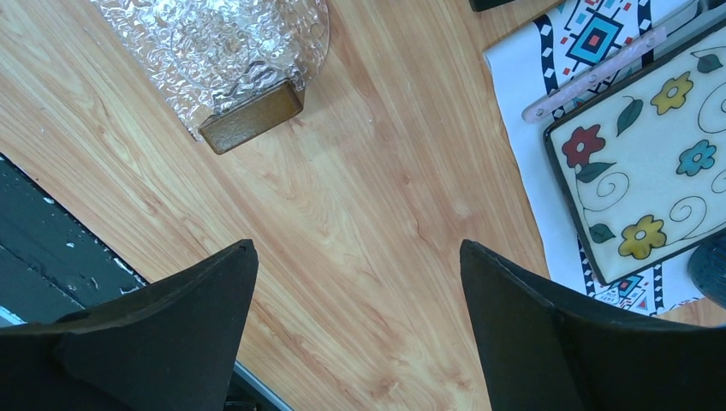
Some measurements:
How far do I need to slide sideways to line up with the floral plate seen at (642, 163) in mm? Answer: 264 to the right
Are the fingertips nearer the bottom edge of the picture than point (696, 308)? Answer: no
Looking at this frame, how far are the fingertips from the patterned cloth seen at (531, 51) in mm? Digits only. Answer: 232
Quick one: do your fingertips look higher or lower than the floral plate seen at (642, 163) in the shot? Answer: lower
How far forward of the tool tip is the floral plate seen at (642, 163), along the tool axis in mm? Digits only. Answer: 160
